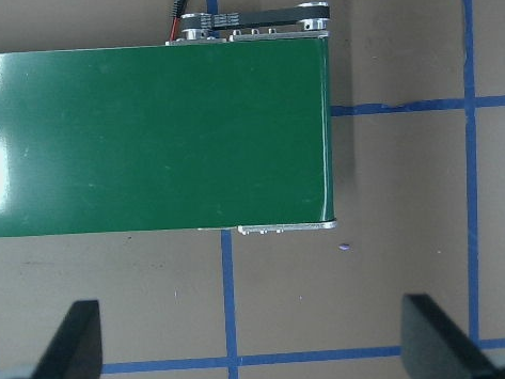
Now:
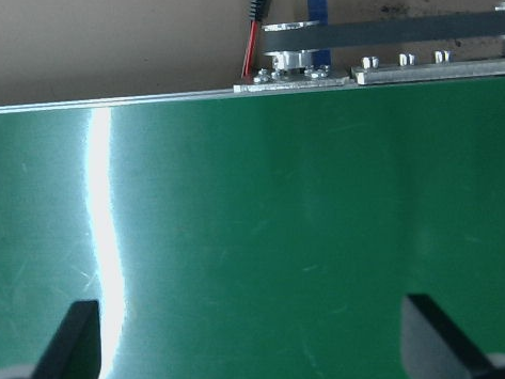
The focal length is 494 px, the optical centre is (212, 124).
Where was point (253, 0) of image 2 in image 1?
[175, 4]
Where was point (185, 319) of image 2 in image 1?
[132, 180]
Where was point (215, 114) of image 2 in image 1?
[154, 56]
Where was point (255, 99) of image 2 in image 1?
[177, 47]
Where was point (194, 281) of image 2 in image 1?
[139, 155]
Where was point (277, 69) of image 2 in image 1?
[188, 37]
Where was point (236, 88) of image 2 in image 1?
[167, 43]
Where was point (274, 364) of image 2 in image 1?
[184, 204]
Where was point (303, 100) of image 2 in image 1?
[203, 49]
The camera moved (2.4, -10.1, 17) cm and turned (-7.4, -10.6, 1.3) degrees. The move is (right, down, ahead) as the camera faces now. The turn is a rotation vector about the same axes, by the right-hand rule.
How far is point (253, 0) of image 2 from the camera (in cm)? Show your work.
Match in image 1: (175, 4)
Lens distortion: small
Corrected for the turn = (175, 4) rotated by (7.4, 10.6, -1.3) degrees = (264, -67)
Shift in y = -67 - 0 = -67 px
Pixels from centre = -67 - 124 = -191 px
Depth = (focal length × move down - pixels from centre × move ahead) / shift = (494 × (-10.1) - (-191) × 17) / (-67) = (-4989.4 - (-3247)) / (-67) = -1742.4 / (-67) = 26.0 cm
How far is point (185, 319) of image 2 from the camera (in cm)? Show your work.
Match in image 1: (132, 180)
Lens distortion: small
Corrected for the turn = (132, 180) rotated by (7.4, 10.6, -1.3) degrees = (225, 116)
Shift in y = 116 - 319 = -203 px
Pixels from centre = 116 - 124 = -8 px
Depth = (focal length × move down - pixels from centre × move ahead) / shift = (494 × (-10.1) - (-8) × 17) / (-203) = (-4989.4 - (-136)) / (-203) = -4853.4 / (-203) = 23.9 cm
